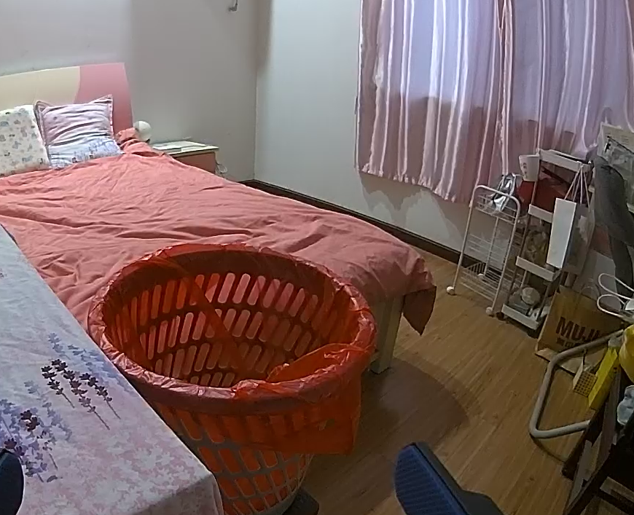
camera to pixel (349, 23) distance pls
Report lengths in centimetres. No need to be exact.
266
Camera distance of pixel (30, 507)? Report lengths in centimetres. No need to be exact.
18
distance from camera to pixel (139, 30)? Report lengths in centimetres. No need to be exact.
244
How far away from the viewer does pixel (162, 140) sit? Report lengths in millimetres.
2812
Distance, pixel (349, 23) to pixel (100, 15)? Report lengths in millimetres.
1534
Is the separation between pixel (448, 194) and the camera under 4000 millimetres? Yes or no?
yes
